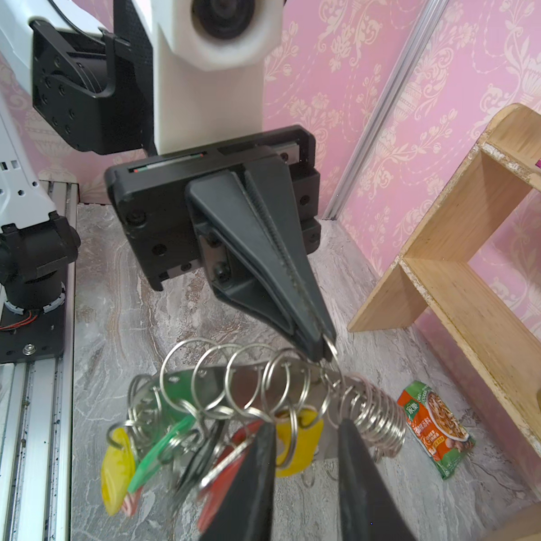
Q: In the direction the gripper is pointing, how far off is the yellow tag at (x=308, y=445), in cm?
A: 0.6 centimeters.
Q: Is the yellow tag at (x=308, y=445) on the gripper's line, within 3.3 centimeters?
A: Yes.
